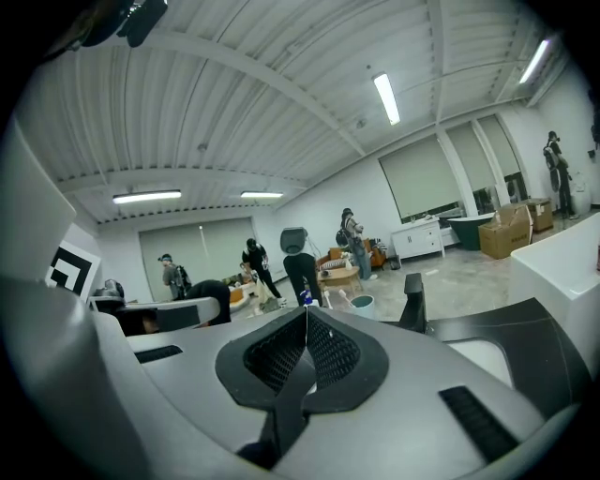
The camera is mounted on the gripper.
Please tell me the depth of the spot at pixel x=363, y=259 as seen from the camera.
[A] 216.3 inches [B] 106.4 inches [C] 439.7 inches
B
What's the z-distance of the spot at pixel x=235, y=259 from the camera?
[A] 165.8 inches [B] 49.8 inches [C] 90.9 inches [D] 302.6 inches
A
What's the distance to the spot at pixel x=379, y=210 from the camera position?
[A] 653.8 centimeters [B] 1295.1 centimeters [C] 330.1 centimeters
C
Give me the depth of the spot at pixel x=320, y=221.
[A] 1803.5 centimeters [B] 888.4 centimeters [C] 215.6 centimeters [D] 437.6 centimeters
D
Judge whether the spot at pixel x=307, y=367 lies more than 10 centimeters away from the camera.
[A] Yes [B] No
A
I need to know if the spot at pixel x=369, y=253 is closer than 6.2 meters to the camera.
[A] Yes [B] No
A
